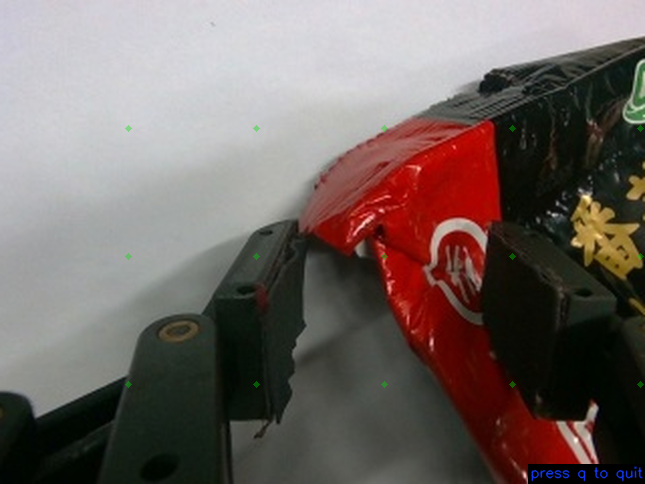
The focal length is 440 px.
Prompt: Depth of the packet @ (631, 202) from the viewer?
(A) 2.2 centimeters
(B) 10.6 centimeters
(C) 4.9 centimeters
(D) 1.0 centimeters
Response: B

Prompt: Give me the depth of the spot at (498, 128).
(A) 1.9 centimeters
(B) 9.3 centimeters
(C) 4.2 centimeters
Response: B

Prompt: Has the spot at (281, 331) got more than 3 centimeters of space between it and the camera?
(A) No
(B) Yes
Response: B

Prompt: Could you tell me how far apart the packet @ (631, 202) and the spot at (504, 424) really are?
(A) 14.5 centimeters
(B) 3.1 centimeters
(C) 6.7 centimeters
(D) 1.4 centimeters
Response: C

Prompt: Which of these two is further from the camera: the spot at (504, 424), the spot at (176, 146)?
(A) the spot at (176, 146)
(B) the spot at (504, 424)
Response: A

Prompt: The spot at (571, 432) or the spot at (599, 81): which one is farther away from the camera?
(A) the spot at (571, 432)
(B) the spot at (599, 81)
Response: B

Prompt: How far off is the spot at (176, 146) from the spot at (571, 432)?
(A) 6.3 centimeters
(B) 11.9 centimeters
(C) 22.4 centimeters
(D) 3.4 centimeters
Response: B

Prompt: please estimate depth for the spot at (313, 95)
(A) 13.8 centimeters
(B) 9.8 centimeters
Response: A

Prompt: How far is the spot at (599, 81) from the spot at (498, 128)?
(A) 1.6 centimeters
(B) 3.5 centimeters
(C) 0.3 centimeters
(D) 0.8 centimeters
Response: B

